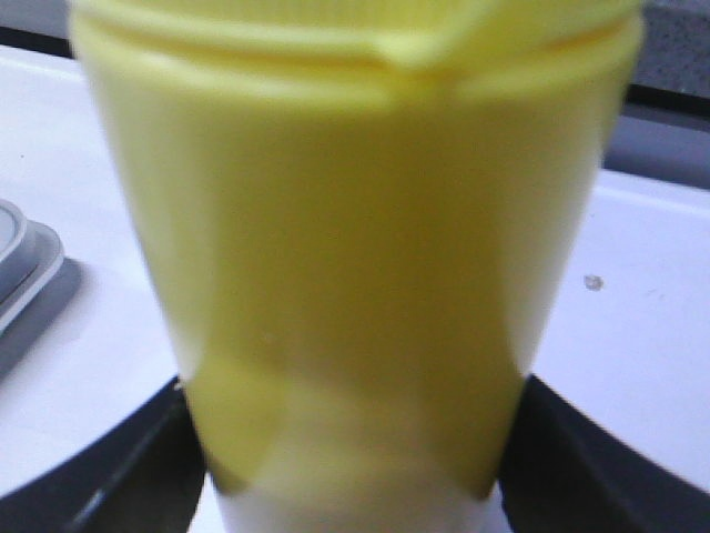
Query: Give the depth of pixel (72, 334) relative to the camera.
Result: 8.9 inches
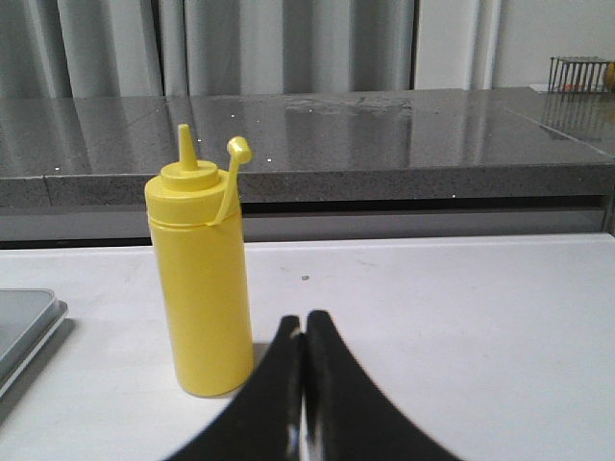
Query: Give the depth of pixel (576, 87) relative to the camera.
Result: 41.6 inches
